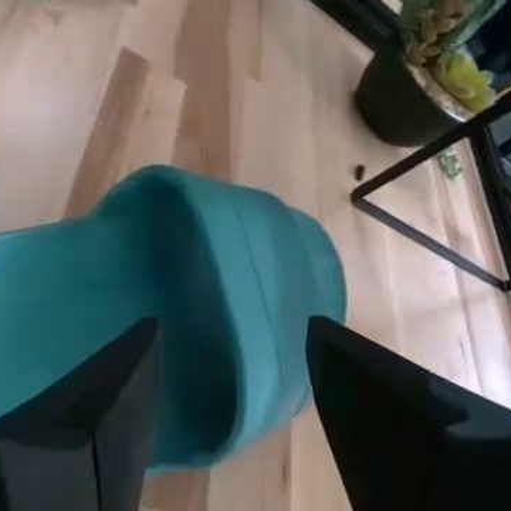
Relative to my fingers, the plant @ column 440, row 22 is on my right.
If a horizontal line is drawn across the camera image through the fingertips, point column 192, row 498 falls below it.
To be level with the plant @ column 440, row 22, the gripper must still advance 286 millimeters.
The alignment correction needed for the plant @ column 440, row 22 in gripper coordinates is 171 millimeters right and 100 millimeters up.
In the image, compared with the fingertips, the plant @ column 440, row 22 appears higher.
